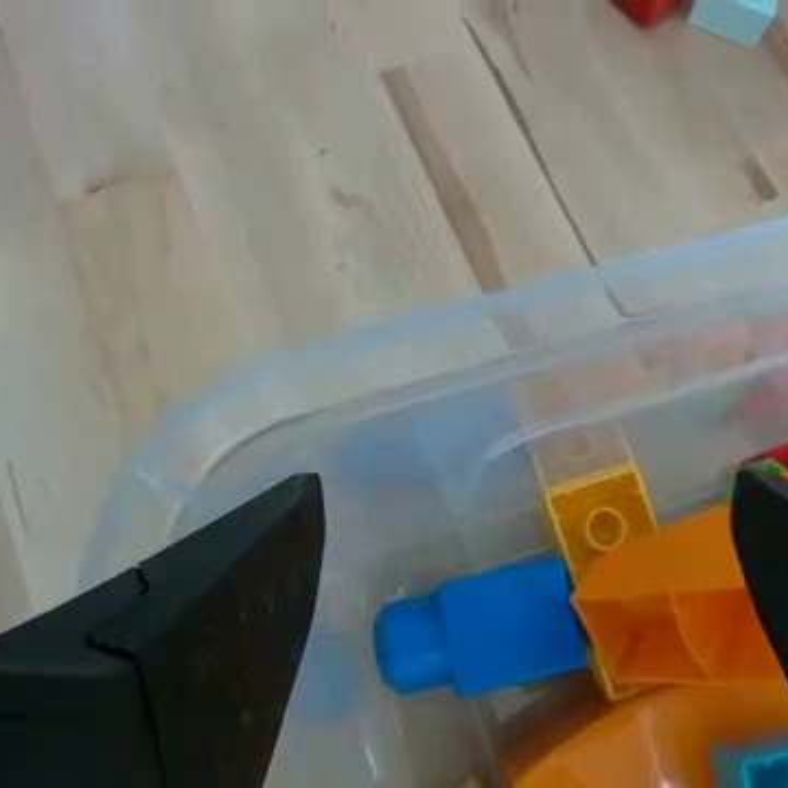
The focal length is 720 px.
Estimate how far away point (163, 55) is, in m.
0.282
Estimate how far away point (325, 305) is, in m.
0.261
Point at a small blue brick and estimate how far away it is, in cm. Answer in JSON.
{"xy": [484, 635], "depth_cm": 20.1}
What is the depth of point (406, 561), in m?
0.240
